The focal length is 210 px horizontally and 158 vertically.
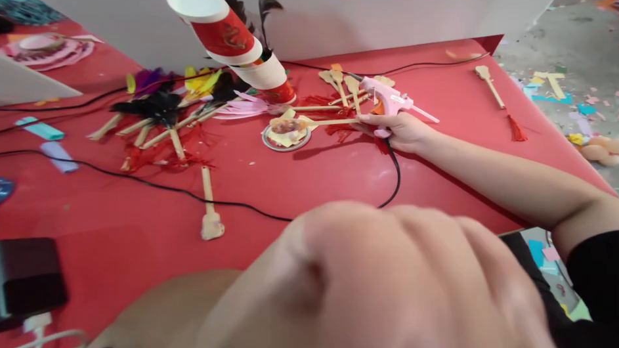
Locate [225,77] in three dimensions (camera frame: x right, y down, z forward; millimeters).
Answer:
(-160, -258, 485)

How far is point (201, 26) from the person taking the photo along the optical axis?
27.7 cm

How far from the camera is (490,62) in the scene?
0.358 metres

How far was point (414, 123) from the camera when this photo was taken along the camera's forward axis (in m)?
0.294

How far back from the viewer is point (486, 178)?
24.9 centimetres

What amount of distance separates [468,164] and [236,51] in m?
0.387

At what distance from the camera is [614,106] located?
2.471 feet

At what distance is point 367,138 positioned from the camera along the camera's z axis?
391 millimetres

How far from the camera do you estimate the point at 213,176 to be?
1.523 ft

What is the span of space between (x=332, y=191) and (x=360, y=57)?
43.6 cm

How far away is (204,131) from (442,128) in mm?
475

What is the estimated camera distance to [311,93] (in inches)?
18.59

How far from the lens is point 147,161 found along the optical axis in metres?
0.512

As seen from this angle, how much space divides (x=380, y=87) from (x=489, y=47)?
0.870 m

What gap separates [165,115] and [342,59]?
399mm

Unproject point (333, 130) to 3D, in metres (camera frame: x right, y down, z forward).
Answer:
(0.043, -0.112, 0.415)

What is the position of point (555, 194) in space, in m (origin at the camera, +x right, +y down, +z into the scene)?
(0.307, 0.043, 0.195)
